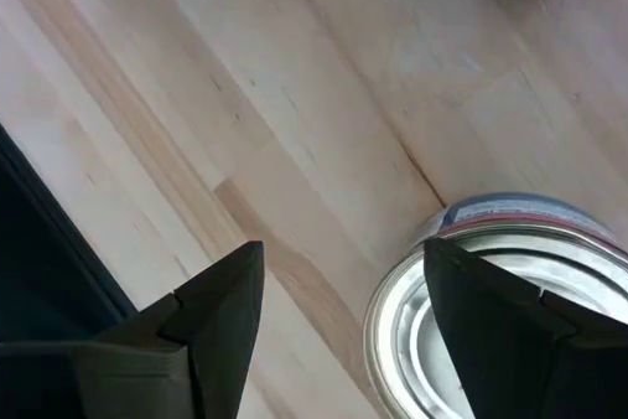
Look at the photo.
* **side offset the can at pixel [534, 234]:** right by 4.4 cm
